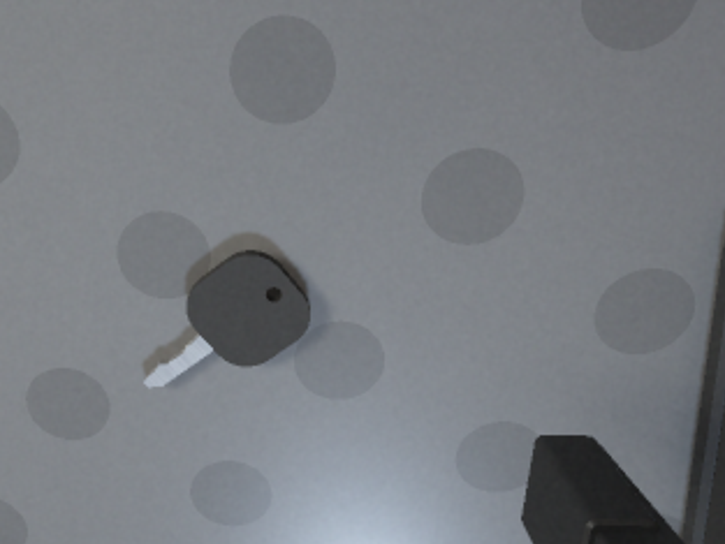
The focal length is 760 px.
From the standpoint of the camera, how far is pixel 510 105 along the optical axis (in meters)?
0.17

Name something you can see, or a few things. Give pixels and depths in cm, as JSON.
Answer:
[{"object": "key", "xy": [239, 315], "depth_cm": 18.5}]

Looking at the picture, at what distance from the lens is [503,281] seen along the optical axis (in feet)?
0.63

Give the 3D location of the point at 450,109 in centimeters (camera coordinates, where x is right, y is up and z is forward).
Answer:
(1.9, 3.6, 17.4)

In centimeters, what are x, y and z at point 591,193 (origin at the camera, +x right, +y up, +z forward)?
(5.1, 1.8, 18.5)

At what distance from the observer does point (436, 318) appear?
0.19 m

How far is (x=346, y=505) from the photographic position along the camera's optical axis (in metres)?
0.21

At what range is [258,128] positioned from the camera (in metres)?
0.17

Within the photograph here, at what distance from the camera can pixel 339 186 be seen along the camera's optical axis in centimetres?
17.8

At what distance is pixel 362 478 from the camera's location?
0.695ft

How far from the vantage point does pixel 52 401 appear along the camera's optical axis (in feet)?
0.64
